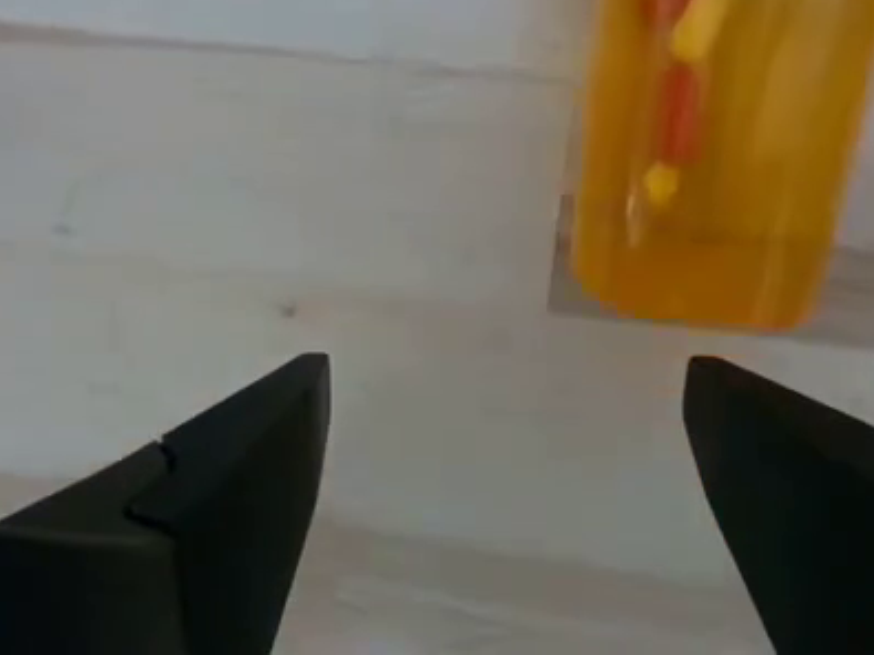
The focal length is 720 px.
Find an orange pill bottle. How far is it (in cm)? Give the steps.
Location: (740, 80)
Endpoints: (585, 62), (866, 98)
Apparent size = sqrt((866 - 585)^2 + (98 - 62)^2) = 283 px
Physical size: about 5.1 cm
Distance from the camera = focal length * physical size / apparent size = 720 * 5.1 / 283 = 13.0 cm
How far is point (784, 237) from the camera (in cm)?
13.1
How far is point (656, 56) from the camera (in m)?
0.125
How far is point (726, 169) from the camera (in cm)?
12.7
